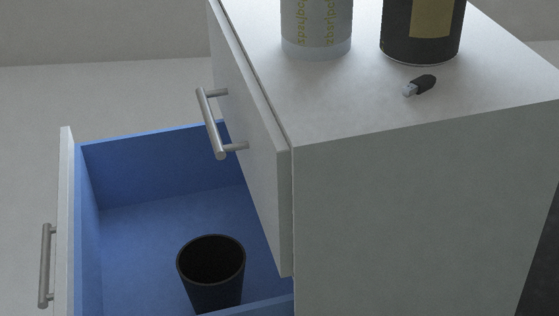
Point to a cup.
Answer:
[211,268]

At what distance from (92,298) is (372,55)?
0.39m

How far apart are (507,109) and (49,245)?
525mm

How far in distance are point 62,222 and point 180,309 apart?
0.591ft

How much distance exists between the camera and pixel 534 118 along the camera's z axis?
50.8 centimetres

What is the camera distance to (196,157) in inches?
33.63

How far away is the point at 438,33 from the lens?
528 millimetres

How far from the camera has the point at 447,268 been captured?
60.1cm

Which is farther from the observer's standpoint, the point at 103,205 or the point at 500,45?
the point at 103,205

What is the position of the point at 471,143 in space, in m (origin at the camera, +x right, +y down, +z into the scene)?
(0.162, -0.012, 0.506)

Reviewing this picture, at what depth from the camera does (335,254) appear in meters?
0.54

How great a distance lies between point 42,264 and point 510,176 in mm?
507

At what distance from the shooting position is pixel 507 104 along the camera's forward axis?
0.50 meters

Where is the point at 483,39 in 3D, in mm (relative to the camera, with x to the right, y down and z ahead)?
(201, -117, 593)

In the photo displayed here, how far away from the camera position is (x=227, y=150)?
0.59 metres

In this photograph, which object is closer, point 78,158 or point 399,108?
point 399,108

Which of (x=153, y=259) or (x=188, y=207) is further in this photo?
(x=188, y=207)

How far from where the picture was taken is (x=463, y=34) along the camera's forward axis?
0.60 metres

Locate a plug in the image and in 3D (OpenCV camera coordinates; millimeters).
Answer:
(418,85), at (118, -61, 508)
